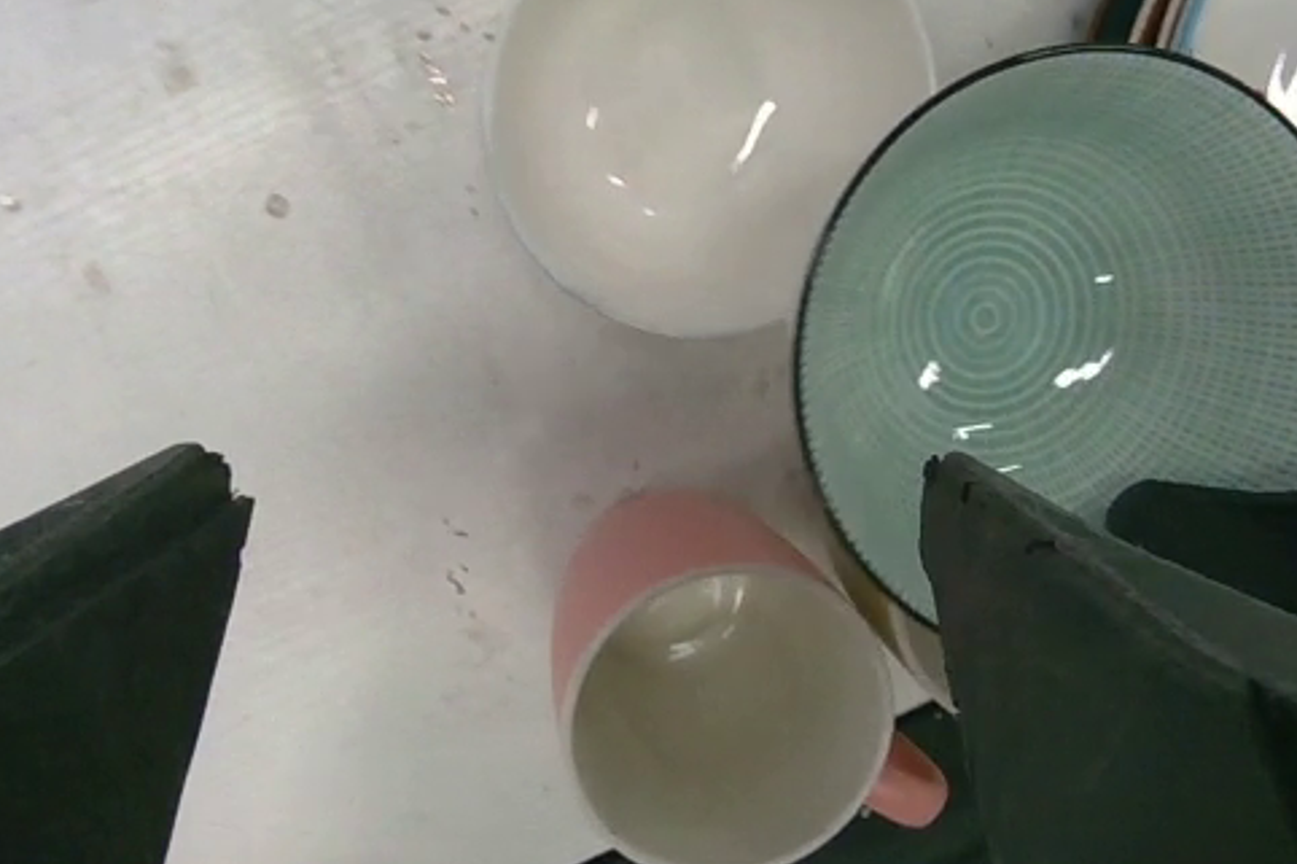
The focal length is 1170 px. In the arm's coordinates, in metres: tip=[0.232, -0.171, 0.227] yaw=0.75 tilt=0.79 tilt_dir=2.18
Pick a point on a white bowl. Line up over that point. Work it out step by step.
White bowl: at (709, 68)
Going straight down, the gripper lands at: (509, 318)
Offset right in the picture: about 0.062 m
Offset up in the picture: about 0.076 m
Picture right, in the arm's axes = (cos(yaw), sin(yaw)) = (cos(0.75), sin(0.75)) = (0.732, 0.682)
Picture up, in the arm's axes = (-sin(yaw), cos(yaw)) = (-0.682, 0.732)
Move = offset right * picture right + offset up * picture up = 0.062 * (0.732, 0.682) + 0.076 * (-0.682, 0.732) = (-0.006, 0.098) m
Goal = tip + move = (0.232, -0.171) + (-0.006, 0.098) = (0.226, -0.073) m
Distance to move = sqrt((-0.006)^2 + 0.098^2) = 0.098 m
Lined up already (within 0.02 m)? 0.098 >= 0.02, so no
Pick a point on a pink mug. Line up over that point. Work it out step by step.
Pink mug: at (725, 706)
Going straight down, the gripper lands at: (509, 318)
Offset right in the picture: about 0.062 m
Offset up in the picture: about -0.114 m
Picture right, in the arm's axes = (cos(yaw), sin(yaw)) = (cos(0.75), sin(0.75)) = (0.732, 0.682)
Picture up, in the arm's axes = (-sin(yaw), cos(yaw)) = (-0.682, 0.732)
Move = offset right * picture right + offset up * picture up = 0.062 * (0.732, 0.682) + (-0.114) * (-0.682, 0.732) = (0.123, -0.041) m
Goal = tip + move = (0.232, -0.171) + (0.123, -0.041) = (0.355, -0.212) m
Distance to move = sqrt(0.123^2 + (-0.041)^2) = 0.130 m
Lined up already (within 0.02 m)? 0.130 >= 0.02, so no
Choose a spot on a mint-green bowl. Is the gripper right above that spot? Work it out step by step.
Mint-green bowl: at (1091, 297)
Going straight down, the gripper lands at: (509, 318)
Offset right in the picture: about 0.115 m
Offset up in the picture: about 0.015 m
Picture right, in the arm's axes = (cos(yaw), sin(yaw)) = (cos(0.75), sin(0.75)) = (0.732, 0.682)
Picture up, in the arm's axes = (-sin(yaw), cos(yaw)) = (-0.682, 0.732)
Move = offset right * picture right + offset up * picture up = 0.115 * (0.732, 0.682) + 0.015 * (-0.682, 0.732) = (0.074, 0.089) m
Goal = tip + move = (0.232, -0.171) + (0.074, 0.089) = (0.306, -0.082) m
Distance to move = sqrt(0.074^2 + 0.089^2) = 0.116 m
Lined up (within 0.02 m)? 0.116 >= 0.02, so no
